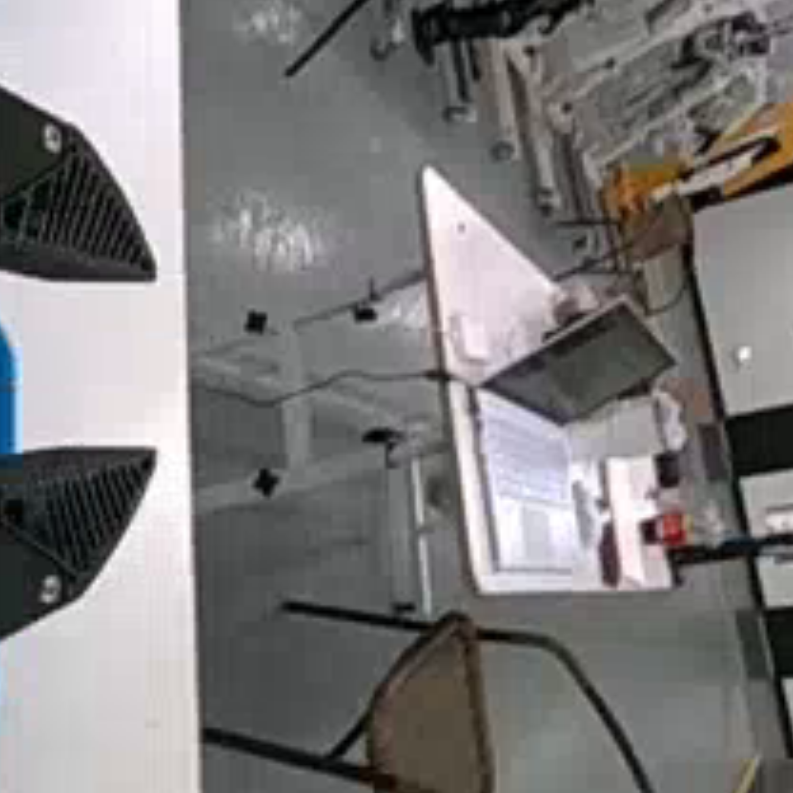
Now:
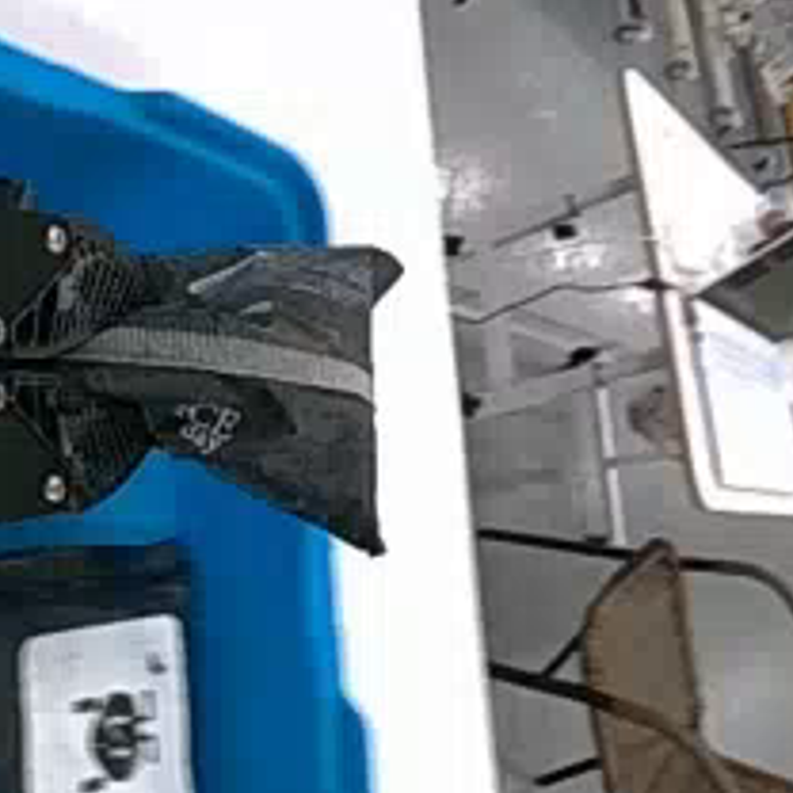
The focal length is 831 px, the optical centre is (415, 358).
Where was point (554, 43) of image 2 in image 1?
[384, 120]
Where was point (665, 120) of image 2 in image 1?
[460, 215]
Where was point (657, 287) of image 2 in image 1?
[442, 378]
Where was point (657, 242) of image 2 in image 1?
[445, 333]
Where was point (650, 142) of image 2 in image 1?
[443, 237]
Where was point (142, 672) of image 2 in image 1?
out of view
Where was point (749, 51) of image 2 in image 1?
[570, 138]
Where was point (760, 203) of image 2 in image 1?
[554, 293]
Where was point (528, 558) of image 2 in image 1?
[335, 629]
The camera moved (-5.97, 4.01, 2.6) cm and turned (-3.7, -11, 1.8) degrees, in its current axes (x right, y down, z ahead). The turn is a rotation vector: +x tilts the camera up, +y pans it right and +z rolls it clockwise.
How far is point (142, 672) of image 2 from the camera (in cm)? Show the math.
In image 1: out of view, so can't triangulate
Estimated depth ≈ 26.0 cm
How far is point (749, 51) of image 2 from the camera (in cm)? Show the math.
In image 1: (570, 138)
Lens distortion: small
Corrected for the turn = (570, 138) rotated by (3.7, 11, -1.8) degrees = (740, 57)
Parallax in x = 740 - 749 = -9 px, too small to triangulate
Estimated depth ≈ 496.4 cm
